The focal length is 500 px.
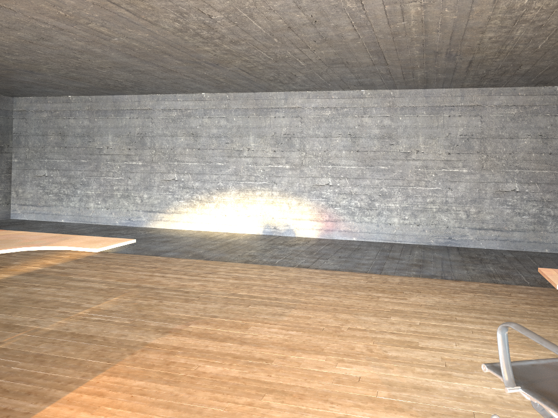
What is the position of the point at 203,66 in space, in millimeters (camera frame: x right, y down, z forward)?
(-1029, -1931, 6699)

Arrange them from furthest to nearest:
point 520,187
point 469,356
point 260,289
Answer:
point 520,187 > point 260,289 > point 469,356

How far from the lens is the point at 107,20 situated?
180 inches

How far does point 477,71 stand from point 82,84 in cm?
641

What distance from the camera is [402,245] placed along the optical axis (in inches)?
330

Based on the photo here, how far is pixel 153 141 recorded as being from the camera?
32.0 feet

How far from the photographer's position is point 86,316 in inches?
158

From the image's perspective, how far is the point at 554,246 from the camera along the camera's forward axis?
7.90 metres

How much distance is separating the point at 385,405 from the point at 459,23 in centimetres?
336

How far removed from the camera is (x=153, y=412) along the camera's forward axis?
8.35 feet

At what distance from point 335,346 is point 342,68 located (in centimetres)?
426

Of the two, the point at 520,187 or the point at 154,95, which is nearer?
the point at 520,187

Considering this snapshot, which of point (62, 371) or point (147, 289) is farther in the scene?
point (147, 289)

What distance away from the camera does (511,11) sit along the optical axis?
401 centimetres

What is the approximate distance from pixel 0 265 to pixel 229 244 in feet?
10.9

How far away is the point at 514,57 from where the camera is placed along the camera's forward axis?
575 cm

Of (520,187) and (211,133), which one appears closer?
(520,187)

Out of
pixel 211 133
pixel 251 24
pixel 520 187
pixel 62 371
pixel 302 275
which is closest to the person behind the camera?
pixel 62 371

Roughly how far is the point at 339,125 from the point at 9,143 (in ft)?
23.1

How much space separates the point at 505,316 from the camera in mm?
4248

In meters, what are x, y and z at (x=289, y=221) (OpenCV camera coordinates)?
(0.18, 0.22, 9.10)

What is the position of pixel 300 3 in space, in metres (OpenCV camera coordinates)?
(0.17, -1.66, 3.94)

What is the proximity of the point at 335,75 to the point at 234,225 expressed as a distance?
3.57 metres
